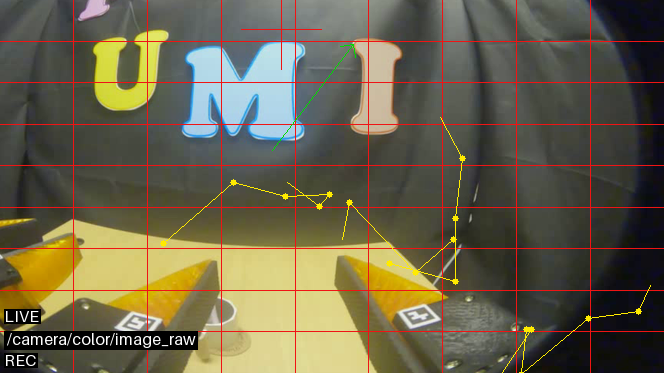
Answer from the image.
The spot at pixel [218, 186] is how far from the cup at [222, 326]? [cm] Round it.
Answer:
Best guess: 49 cm.
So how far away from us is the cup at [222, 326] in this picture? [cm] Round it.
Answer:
Around 28 cm.
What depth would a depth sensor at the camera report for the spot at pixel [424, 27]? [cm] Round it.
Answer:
I'd say 62 cm.
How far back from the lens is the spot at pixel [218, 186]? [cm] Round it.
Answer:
67 cm, roughly.
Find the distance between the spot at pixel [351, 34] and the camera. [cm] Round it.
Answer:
I'd estimate 60 cm.
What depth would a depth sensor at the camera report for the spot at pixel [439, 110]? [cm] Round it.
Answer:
Estimated at 69 cm.
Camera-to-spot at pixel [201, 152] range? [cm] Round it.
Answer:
Around 64 cm.
